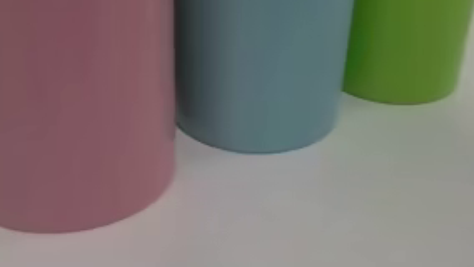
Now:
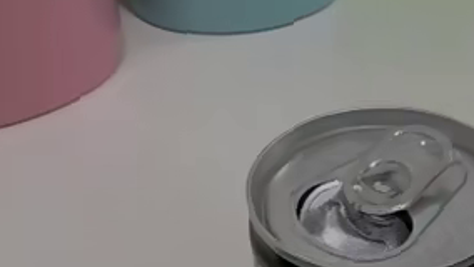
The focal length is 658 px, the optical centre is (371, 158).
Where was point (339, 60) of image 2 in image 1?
[343, 186]
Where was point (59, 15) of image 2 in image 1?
[149, 148]
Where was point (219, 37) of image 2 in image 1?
[249, 154]
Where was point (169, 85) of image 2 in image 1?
[217, 198]
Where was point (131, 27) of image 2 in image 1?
[180, 142]
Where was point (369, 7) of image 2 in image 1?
[363, 135]
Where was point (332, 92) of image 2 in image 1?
[340, 216]
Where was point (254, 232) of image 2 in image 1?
out of view
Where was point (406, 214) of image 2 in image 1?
out of view
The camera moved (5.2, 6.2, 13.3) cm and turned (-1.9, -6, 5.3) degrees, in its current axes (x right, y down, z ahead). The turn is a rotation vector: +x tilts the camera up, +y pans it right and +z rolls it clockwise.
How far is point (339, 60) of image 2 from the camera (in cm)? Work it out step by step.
Match in image 1: (343, 186)
Lens distortion: small
With the camera's turn undone = (343, 186) rotated by (1.9, 6, -5.3) degrees = (414, 163)
Shift in y = 163 - 60 = 103 px
Pixels from centre = 163 - 158 = 5 px
Depth = (focal length × move down - pixels from centre × move ahead) / shift = (658 × 6.2 - 5 × 13.3) / 103 = (4079.6 - 66.5) / 103 = 4013.1 / 103 = 39.0 cm
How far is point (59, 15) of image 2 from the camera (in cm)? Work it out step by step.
Match in image 1: (149, 148)
Lens distortion: small
With the camera's turn undone = (149, 148) rotated by (1.9, 6, -5.3) degrees = (222, 144)
Shift in x = 222 - 59 = 163 px
Pixels from centre = 222 - 371 = -149 px
Depth = (focal length × move right - pixels from centre × move ahead) / shift = (658 × 5.2 - (-149) × 13.3) / 163 = (3421.6 - (-1981.7)) / 163 = 5403.3 / 163 = 33.1 cm
